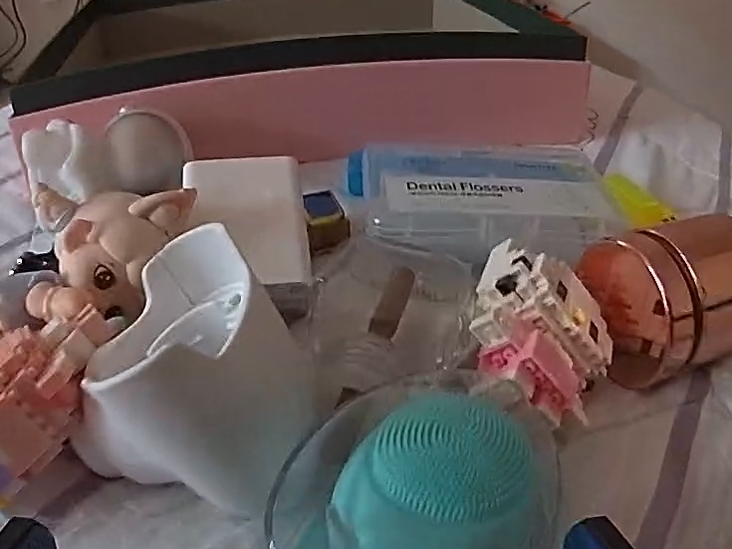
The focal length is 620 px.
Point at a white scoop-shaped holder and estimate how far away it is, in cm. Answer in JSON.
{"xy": [198, 368], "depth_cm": 12.2}
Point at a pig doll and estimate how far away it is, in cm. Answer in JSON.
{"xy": [105, 252], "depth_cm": 16.9}
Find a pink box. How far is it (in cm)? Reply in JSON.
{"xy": [310, 103], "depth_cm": 26.5}
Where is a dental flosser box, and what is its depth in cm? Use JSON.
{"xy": [476, 192], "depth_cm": 19.6}
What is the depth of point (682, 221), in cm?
16.6
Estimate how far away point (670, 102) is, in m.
0.341
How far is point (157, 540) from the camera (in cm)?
13.3
